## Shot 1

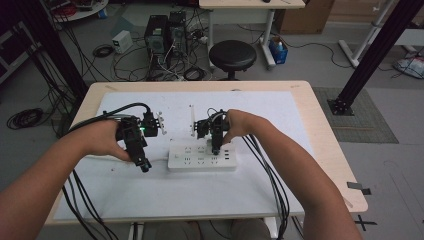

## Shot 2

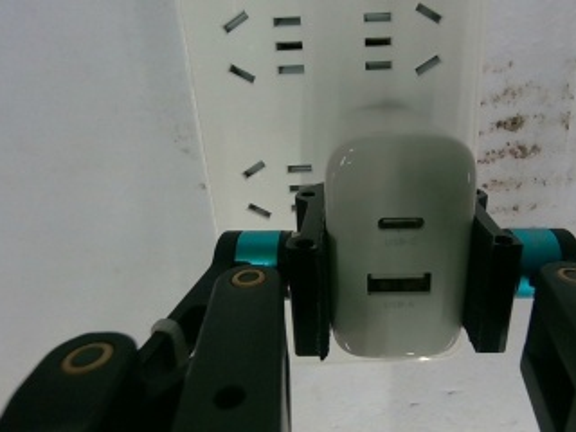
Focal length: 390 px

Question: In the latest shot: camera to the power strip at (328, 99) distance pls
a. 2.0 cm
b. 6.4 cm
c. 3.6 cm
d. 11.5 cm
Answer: d. 11.5 cm

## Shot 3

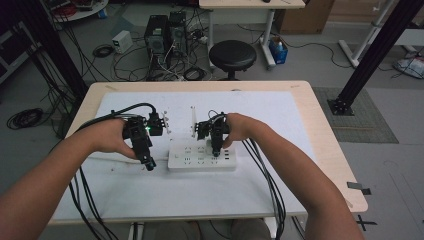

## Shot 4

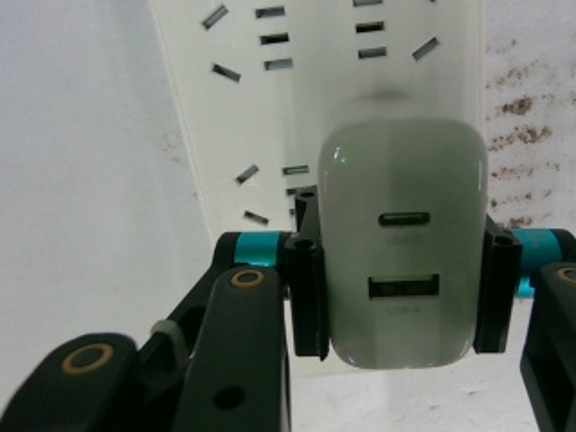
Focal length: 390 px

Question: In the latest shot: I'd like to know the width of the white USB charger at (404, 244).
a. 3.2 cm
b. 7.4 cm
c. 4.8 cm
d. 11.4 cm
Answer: a. 3.2 cm

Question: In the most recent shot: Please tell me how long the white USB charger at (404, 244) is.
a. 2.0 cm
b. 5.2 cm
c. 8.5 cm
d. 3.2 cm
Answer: b. 5.2 cm

